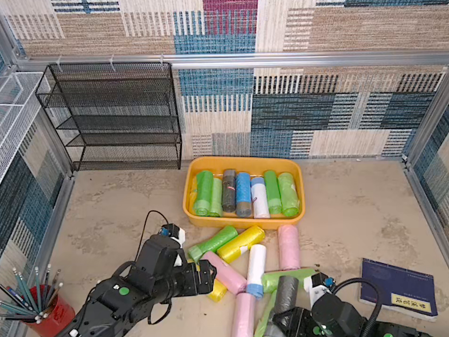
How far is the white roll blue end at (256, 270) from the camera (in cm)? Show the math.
Opposite edges: (254, 298), (258, 243)
Physical size ≈ 14.9 cm
Size in pixels = √((258 − 254)² + (298 − 243)²) = 55 px
Focal length ≈ 360 px
Depth = focal length × physical size / size in pixels = 360 × 14.9 / 55 = 97.5 cm
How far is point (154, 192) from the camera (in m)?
1.159
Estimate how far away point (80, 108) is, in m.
1.099
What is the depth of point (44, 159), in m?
1.125
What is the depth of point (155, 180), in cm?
118.1
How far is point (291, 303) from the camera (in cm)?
80.4
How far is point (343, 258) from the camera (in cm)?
100.0
